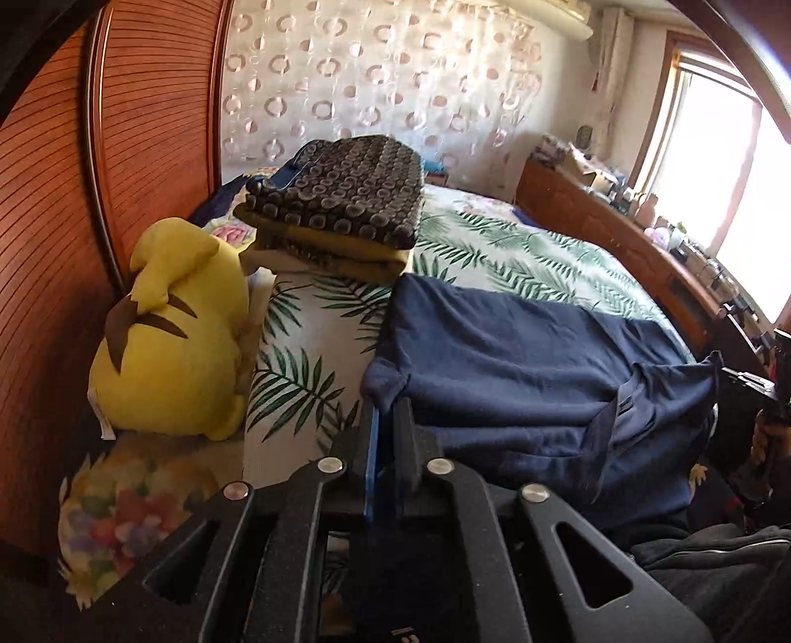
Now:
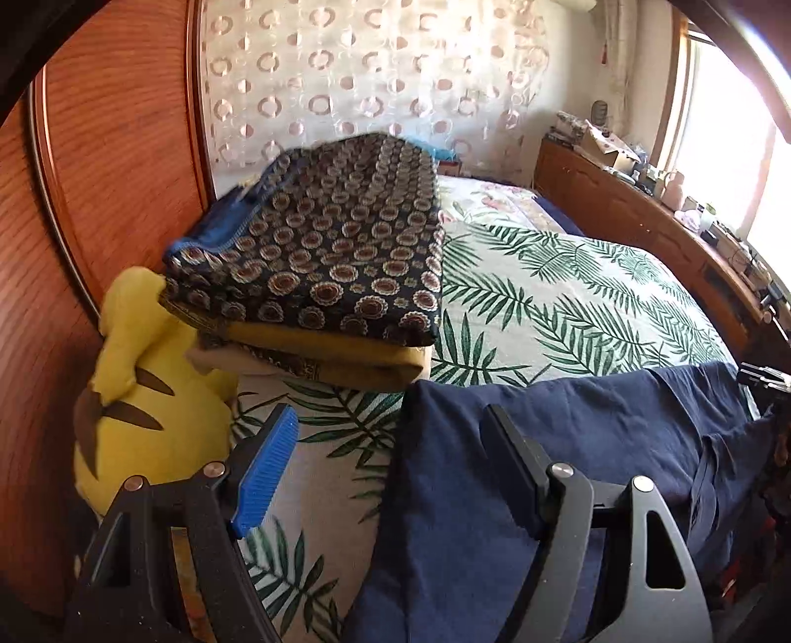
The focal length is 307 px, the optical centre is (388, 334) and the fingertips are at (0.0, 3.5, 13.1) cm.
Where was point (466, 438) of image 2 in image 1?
[436, 302]
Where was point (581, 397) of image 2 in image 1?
[516, 303]
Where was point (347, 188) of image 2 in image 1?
[360, 169]
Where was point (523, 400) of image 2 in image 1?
[472, 293]
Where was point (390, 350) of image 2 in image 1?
[387, 251]
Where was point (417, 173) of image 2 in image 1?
[408, 166]
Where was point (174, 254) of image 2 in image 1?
[257, 180]
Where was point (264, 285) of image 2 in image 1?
[318, 202]
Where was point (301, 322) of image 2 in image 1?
[335, 228]
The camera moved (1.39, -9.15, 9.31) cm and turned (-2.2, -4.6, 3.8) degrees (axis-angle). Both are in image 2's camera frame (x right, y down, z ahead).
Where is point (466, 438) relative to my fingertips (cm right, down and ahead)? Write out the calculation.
In image 1: (436, 302)
Lens distortion: small
Corrected for the turn = (436, 302) rotated by (2.2, 4.6, -3.8) degrees = (459, 285)
Parallax in y = 285 - 438 = -153 px
Pixels from centre = 285 - 334 = -49 px
Depth = (focal length * move down - pixels from centre * move ahead) / parallax = (307 * (-9.15) - (-49) * 9.31) / (-153) = (-2809.05 - (-456.19)) / (-153) = -2352.86 / (-153) = 15.4 cm
Right of the camera ~ 4.2 cm
Down from the camera ~ 5.6 cm
Offset = (right, down, depth) - fingertips = (4.2, 5.6, 15.4) - (0.0, 3.5, 13.1) = (4.2, 2.1, 2.3) cm
Between the fingers? no
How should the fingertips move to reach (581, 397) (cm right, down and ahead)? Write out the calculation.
In image 1: (516, 303)
Lens distortion: too large to triangulate
Depth ~ 17.7 cm
Right of the camera ~ 13.3 cm
Down from the camera ~ 4.3 cm
Offset = (right, down, depth) - fingertips = (13.3, 4.3, 17.7) - (0.0, 3.5, 13.1) = (13.3, 0.8, 4.6) cm
Between the fingers? no
